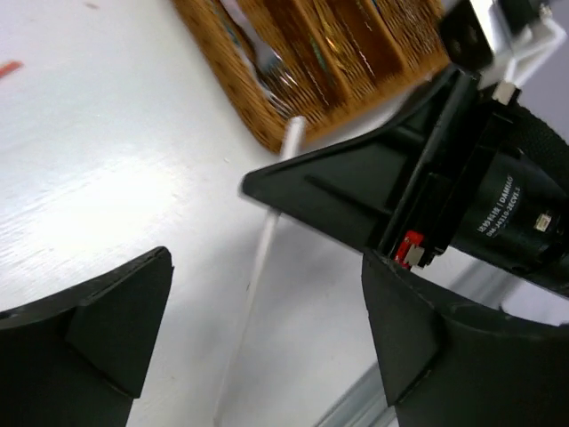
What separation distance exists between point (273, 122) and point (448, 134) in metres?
0.20

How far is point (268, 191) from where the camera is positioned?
18.9 centimetres

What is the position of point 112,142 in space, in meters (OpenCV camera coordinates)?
(-0.159, -0.071, 0.333)

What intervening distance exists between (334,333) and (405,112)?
0.28m

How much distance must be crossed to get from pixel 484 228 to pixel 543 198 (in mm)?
31

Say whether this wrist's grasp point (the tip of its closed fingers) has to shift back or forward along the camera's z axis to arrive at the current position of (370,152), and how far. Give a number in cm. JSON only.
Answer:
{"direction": "forward", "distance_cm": 2.8}

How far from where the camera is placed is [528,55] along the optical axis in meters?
0.17

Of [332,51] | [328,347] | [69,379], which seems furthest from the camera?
[332,51]

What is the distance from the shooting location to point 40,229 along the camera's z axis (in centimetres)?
30.3

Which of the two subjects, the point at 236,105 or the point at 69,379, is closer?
the point at 69,379

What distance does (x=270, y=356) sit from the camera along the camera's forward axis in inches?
14.17

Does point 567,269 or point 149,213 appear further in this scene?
point 149,213

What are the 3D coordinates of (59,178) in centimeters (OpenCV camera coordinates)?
(-19.8, -3.5, 31.3)

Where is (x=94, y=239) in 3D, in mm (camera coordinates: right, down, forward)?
(-167, 21, 317)

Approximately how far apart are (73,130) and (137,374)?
0.29m

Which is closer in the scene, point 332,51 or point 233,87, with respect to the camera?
point 233,87

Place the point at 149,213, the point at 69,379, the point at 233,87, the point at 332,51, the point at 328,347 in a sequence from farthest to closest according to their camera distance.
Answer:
the point at 332,51 > the point at 328,347 > the point at 233,87 > the point at 149,213 > the point at 69,379

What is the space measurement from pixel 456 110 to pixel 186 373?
31.1 cm

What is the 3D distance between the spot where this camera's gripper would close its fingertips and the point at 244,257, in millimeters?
218

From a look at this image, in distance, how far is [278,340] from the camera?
365 millimetres

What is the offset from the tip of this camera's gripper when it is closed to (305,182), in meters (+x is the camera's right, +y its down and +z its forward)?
(0.020, -0.035, 0.036)

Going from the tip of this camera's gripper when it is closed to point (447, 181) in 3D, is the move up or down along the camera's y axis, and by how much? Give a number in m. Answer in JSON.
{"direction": "up", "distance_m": 0.033}

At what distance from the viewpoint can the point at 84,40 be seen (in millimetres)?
336

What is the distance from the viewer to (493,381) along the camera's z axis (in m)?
0.06

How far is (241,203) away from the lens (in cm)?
37.0

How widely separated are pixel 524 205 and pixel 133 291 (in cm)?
17.6

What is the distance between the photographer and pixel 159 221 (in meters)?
0.34
